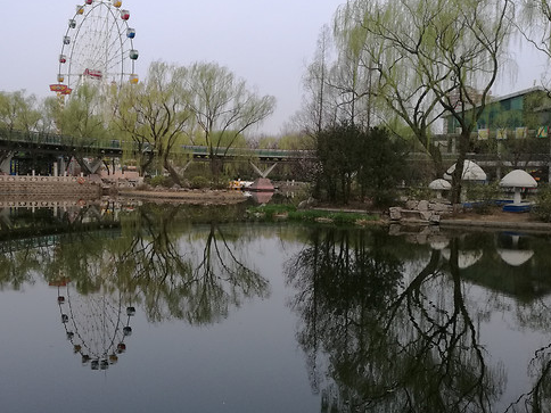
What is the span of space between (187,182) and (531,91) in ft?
95.7

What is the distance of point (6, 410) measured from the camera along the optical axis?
188 inches

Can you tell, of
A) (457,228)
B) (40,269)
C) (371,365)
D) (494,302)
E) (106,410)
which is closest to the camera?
(106,410)

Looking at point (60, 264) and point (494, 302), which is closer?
point (494, 302)

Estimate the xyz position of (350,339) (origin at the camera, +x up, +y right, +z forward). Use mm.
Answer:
(-1751, 976, 7083)

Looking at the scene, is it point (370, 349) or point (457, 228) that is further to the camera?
point (457, 228)

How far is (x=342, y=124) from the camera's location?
26.1m

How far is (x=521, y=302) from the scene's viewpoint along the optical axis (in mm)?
9601

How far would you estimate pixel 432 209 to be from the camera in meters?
24.0

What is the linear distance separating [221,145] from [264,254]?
3920cm

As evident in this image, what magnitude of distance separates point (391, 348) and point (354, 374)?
1046 millimetres

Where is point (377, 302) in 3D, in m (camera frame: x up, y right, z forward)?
(-1.60, 1.70, 9.06)

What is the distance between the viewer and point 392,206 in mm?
25013

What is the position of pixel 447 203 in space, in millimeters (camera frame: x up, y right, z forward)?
(164, 8019, 25332)

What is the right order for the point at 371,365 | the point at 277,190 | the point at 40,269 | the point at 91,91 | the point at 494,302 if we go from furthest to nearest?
the point at 277,190, the point at 91,91, the point at 40,269, the point at 494,302, the point at 371,365

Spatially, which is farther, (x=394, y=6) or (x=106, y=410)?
(x=394, y=6)

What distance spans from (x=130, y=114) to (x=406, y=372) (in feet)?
141

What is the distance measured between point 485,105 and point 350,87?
6796 millimetres

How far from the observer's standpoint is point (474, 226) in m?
22.7

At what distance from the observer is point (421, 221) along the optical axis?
23409 mm

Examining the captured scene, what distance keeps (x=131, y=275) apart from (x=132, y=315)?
121 inches

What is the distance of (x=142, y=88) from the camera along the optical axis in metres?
43.8

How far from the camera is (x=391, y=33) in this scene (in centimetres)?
2490
